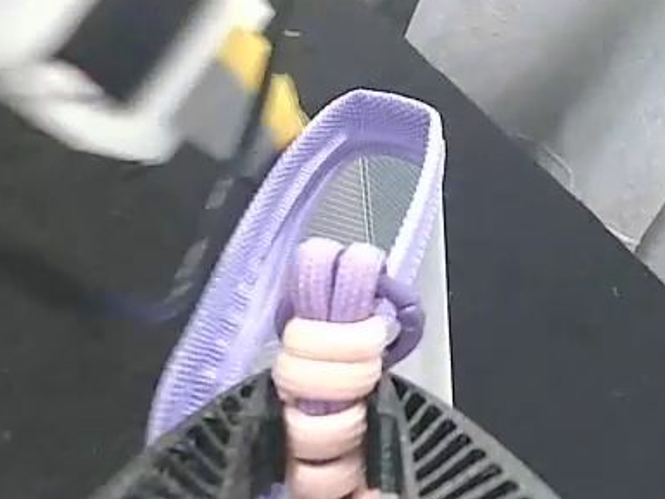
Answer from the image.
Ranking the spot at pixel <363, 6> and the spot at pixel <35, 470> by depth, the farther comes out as the spot at pixel <363, 6>.
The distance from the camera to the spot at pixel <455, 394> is 0.37 m.
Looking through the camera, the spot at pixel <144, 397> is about 0.33 m away.
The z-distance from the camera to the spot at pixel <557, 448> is 0.37 m.
